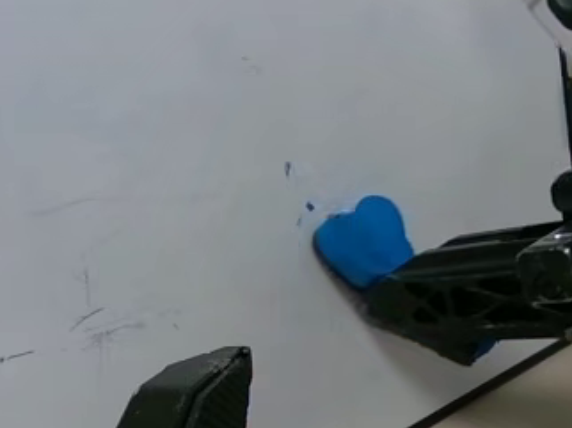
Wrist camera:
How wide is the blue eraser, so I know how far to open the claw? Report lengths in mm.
31
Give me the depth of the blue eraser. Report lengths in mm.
228
